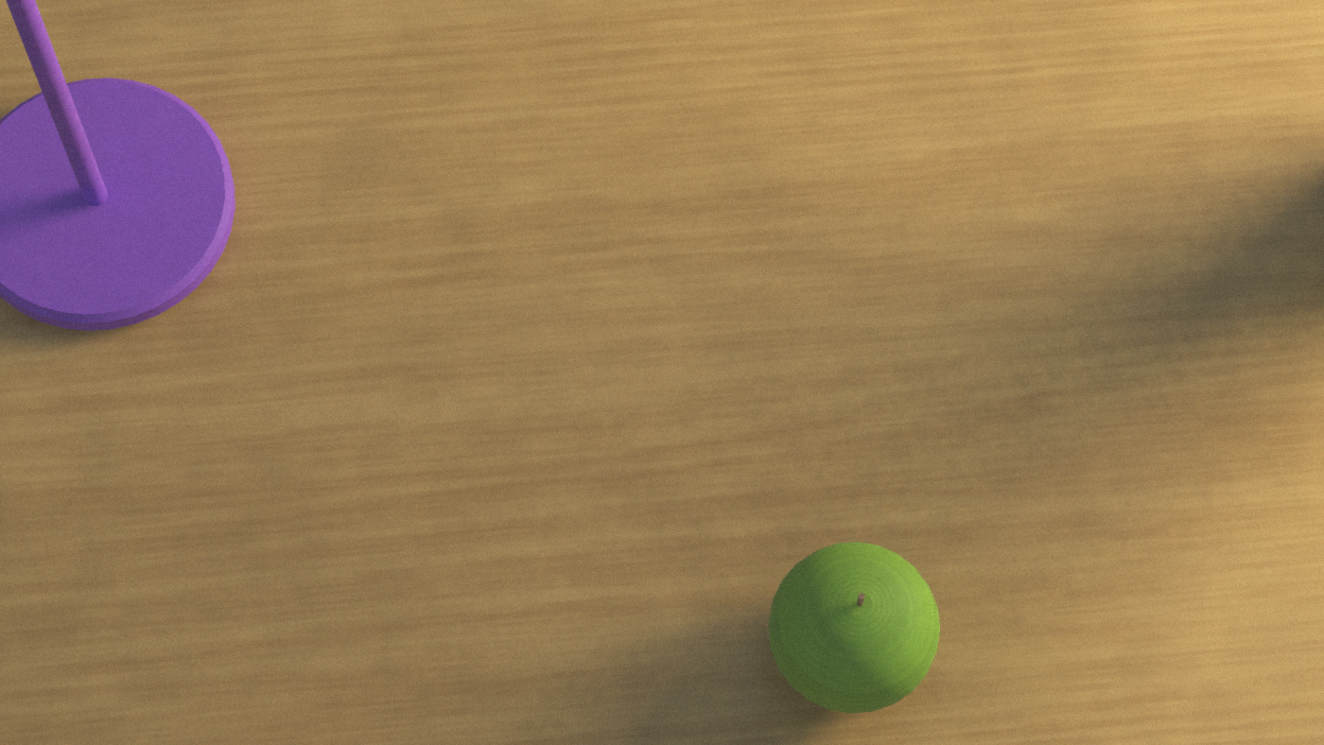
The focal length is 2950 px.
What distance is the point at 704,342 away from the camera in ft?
4.206

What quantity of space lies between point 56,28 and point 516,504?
0.312 meters

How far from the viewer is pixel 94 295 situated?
1.272 meters

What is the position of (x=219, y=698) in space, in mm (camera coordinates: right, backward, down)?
(-183, -1219, 135)

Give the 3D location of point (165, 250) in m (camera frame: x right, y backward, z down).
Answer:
(-0.216, -1.280, -0.053)

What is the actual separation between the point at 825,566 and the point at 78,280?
0.351 metres

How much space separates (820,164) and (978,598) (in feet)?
0.696

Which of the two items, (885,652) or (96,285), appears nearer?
(885,652)

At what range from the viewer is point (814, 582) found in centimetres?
117.9

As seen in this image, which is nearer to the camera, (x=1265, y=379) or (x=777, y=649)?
(x=777, y=649)

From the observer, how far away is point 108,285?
1273 mm

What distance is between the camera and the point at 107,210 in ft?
4.222

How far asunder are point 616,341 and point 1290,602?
0.308 meters

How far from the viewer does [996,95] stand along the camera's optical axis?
4.360 feet

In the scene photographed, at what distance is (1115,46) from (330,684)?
45.7cm

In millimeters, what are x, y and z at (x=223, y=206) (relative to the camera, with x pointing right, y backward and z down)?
(-192, -1288, -73)

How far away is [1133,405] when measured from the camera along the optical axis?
127.3 cm

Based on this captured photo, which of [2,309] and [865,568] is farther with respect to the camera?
[2,309]

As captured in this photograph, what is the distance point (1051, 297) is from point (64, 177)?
436 millimetres

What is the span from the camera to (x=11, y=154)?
4.253 feet

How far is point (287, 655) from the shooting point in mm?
1227
